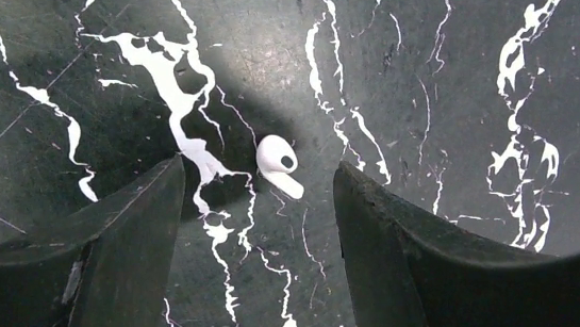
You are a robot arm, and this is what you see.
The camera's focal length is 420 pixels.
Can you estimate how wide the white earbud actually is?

The width of the white earbud is 1.5 centimetres.

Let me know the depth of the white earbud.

The white earbud appears at a camera distance of 16.1 centimetres.

